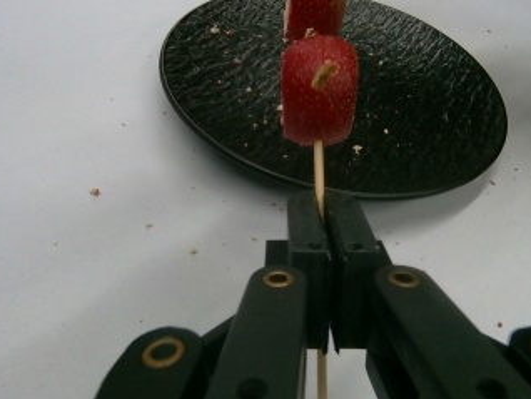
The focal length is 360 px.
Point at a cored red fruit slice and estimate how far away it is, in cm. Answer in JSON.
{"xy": [319, 60], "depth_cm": 9.2}
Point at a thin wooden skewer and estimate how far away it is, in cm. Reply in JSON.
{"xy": [318, 171], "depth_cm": 10.0}
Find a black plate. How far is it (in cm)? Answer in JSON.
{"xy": [426, 141], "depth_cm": 20.3}
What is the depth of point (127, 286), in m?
0.143
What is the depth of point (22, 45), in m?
0.228
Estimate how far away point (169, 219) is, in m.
0.164
